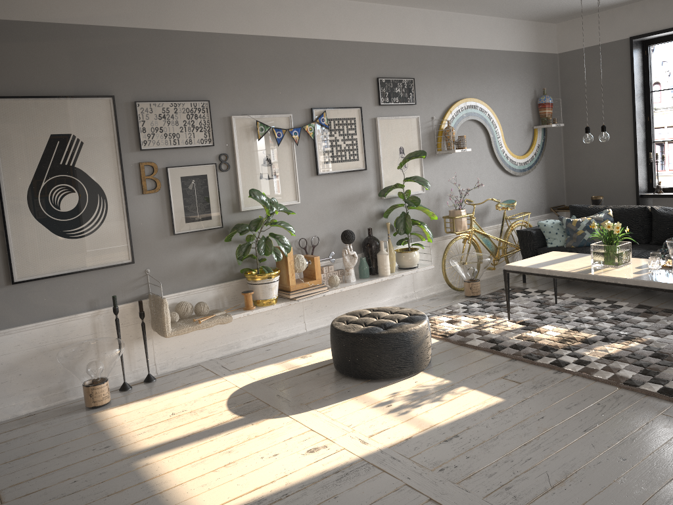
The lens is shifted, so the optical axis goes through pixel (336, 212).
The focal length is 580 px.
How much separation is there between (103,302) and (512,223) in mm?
4513

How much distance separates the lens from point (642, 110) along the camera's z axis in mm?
6855

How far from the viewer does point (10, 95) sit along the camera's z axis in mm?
3851

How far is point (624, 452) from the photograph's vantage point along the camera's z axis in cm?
280

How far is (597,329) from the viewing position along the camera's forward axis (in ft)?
14.9

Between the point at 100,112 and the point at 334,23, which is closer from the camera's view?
the point at 100,112

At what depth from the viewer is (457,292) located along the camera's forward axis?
245 inches

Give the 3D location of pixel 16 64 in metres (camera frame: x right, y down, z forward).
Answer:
(-2.13, -0.98, 3.87)

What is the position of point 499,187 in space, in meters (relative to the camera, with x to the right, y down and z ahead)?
(1.93, -0.30, 6.86)

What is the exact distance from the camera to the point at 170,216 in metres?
4.51

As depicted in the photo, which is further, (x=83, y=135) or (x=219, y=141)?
(x=219, y=141)

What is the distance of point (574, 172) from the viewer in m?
7.52

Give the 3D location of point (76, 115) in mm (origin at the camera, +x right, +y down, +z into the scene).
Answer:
(-1822, -682, 4076)

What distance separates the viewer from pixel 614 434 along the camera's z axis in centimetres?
297

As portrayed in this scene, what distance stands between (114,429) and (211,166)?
6.80ft

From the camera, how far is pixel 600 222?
5954mm

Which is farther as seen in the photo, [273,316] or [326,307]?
[326,307]

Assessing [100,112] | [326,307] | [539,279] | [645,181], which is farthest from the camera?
[645,181]

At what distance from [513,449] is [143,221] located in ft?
9.81

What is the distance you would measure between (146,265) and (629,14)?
5987 mm

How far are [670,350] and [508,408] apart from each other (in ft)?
4.73

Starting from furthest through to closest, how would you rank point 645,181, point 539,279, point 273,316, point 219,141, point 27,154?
point 645,181, point 539,279, point 273,316, point 219,141, point 27,154

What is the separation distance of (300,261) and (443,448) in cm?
225
